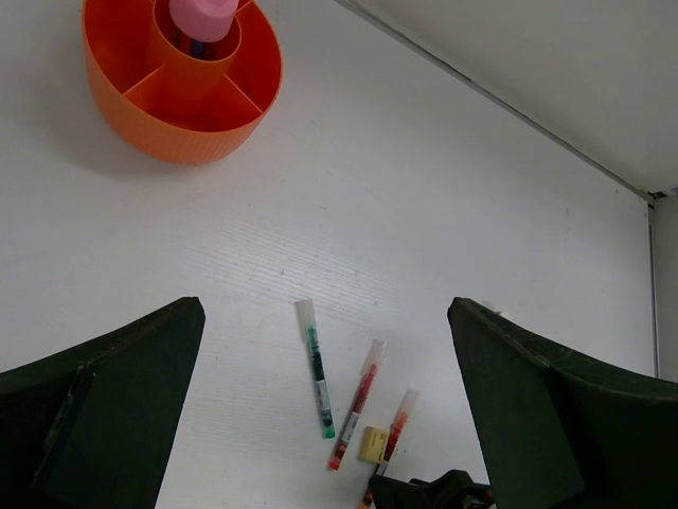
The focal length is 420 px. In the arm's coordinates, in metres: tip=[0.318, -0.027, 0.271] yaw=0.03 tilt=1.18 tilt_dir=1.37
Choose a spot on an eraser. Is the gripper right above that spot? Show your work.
Eraser: pixel (375, 439)
Going straight down, the gripper lands at: (195, 338)
Error right in the picture: about 0.185 m
Error up in the picture: about -0.102 m
Picture right, in the arm's axes = (cos(yaw), sin(yaw)) = (cos(0.03), sin(0.03)) = (1.000, 0.030)
Picture up, in the arm's axes = (-sin(yaw), cos(yaw)) = (-0.030, 1.000)
Move = error right * picture right + error up * picture up = 0.185 * (1.000, 0.030) + (-0.102) * (-0.030, 1.000) = (0.188, -0.096) m
Goal = tip + move = (0.318, -0.027) + (0.188, -0.096) = (0.506, -0.123) m
Length of the move = sqrt(0.188^2 + (-0.096)^2) = 0.211 m
Lined up (within 0.02 m)? 0.211 >= 0.02, so no
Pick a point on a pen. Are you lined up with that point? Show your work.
Pen: pixel (377, 349)
Going straight down, the gripper lands at: (195, 338)
Error right in the picture: about 0.195 m
Error up in the picture: about -0.010 m
Picture right, in the arm's axes = (cos(yaw), sin(yaw)) = (cos(0.03), sin(0.03)) = (1.000, 0.030)
Picture up, in the arm's axes = (-sin(yaw), cos(yaw)) = (-0.030, 1.000)
Move = error right * picture right + error up * picture up = 0.195 * (1.000, 0.030) + (-0.010) * (-0.030, 1.000) = (0.195, -0.004) m
Goal = tip + move = (0.318, -0.027) + (0.195, -0.004) = (0.513, -0.031) m
Length of the move = sqrt(0.195^2 + (-0.004)^2) = 0.195 m
Lined up (within 0.02 m)? 0.195 >= 0.02, so no
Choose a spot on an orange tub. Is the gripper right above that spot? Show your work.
Orange tub: pixel (186, 110)
Going straight down, the gripper lands at: (195, 338)
Error right in the picture: about -0.030 m
Error up in the picture: about 0.191 m
Picture right, in the arm's axes = (cos(yaw), sin(yaw)) = (cos(0.03), sin(0.03)) = (1.000, 0.030)
Picture up, in the arm's axes = (-sin(yaw), cos(yaw)) = (-0.030, 1.000)
Move = error right * picture right + error up * picture up = -0.030 * (1.000, 0.030) + 0.191 * (-0.030, 1.000) = (-0.036, 0.190) m
Goal = tip + move = (0.318, -0.027) + (-0.036, 0.190) = (0.282, 0.163) m
Length of the move = sqrt((-0.036)^2 + 0.190^2) = 0.193 m
Lined up (within 0.02 m)? 0.193 >= 0.02, so no
